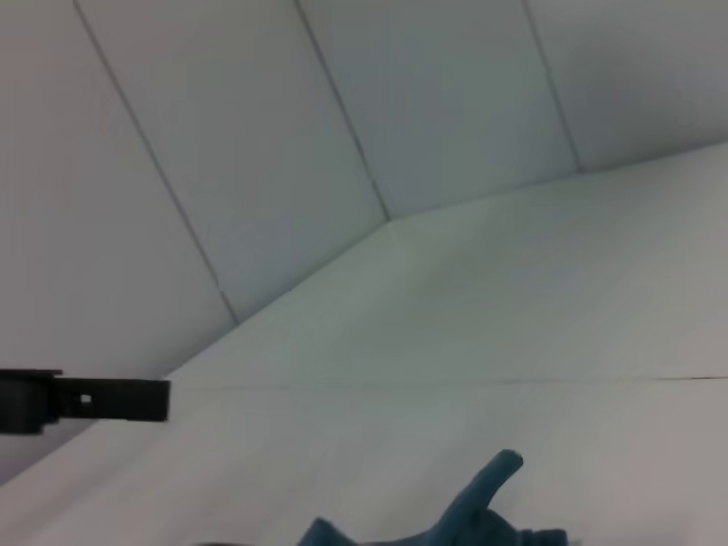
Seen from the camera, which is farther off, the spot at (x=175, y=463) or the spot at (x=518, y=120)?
the spot at (x=518, y=120)
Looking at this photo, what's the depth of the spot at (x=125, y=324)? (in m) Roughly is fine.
0.98 m
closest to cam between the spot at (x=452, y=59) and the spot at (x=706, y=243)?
the spot at (x=706, y=243)
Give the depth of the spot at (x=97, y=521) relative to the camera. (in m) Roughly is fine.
0.60 m
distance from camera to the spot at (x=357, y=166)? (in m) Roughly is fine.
1.30 m
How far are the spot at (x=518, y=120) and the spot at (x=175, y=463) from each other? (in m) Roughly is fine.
0.74 m
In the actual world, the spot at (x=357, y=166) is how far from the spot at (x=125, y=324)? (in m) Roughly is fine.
0.53 m
